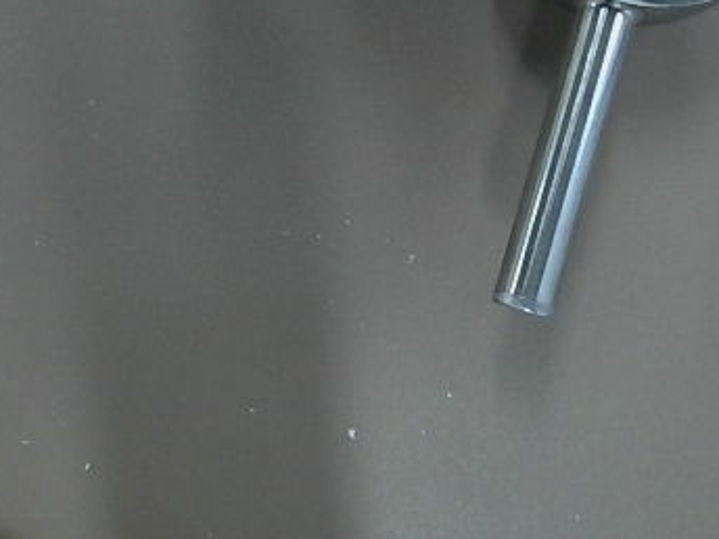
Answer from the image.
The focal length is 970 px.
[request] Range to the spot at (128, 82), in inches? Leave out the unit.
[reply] 13.5
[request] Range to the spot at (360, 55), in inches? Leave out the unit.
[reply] 13.2
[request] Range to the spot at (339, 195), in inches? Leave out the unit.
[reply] 13.4
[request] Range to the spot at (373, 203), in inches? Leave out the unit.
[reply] 13.3
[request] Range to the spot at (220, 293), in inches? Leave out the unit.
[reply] 13.6
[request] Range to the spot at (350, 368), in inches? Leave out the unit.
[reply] 13.6
